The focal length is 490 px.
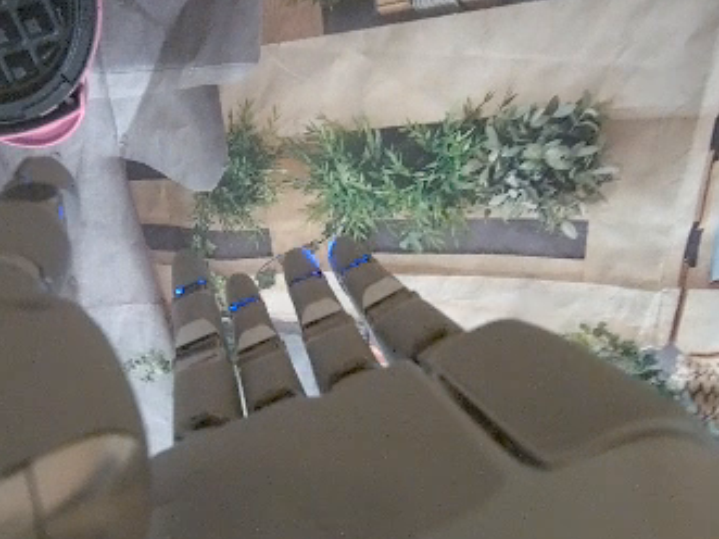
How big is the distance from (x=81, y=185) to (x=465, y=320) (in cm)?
46.0

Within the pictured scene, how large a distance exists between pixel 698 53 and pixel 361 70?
0.23 metres

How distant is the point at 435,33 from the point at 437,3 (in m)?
0.02

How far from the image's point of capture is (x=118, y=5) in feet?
1.50

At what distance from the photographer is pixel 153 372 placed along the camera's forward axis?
2.139 ft

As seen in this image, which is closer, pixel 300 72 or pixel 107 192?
pixel 300 72

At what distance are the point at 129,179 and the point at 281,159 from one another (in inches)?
8.36

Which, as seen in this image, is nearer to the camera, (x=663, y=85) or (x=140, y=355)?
(x=663, y=85)

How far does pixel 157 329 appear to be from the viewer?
620 millimetres

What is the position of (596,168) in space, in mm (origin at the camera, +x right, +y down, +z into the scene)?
(178, -72, 427)

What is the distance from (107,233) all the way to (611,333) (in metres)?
0.55

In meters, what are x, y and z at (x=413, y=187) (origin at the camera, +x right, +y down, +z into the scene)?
(0.044, -0.068, 0.461)

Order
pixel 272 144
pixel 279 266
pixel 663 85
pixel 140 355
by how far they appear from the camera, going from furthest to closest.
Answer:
1. pixel 140 355
2. pixel 279 266
3. pixel 272 144
4. pixel 663 85

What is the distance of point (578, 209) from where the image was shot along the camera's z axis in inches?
17.36

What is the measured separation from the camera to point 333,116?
43.8 cm

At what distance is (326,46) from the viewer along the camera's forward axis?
41.7 cm

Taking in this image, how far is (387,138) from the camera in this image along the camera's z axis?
0.44 meters

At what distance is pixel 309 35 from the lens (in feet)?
1.36

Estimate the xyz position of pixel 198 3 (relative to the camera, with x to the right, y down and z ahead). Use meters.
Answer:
(-0.152, -0.229, 0.438)

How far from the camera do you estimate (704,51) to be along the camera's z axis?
15.29 inches

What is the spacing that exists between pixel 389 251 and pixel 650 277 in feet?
0.68

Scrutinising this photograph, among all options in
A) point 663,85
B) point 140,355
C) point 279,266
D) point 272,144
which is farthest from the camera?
point 140,355

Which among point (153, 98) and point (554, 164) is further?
point (153, 98)
